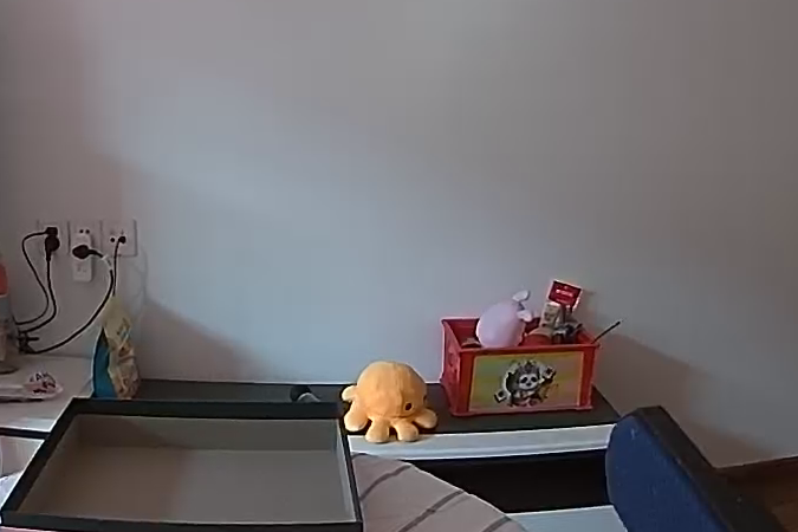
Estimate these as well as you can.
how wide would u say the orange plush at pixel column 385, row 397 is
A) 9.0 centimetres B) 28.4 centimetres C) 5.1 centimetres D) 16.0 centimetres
D
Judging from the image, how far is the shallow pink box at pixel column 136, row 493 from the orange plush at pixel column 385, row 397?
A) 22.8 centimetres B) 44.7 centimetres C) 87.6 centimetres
C
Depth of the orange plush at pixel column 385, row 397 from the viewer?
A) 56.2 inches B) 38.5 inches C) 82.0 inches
A
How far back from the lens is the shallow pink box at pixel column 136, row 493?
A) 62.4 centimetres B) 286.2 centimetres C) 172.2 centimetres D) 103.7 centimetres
A
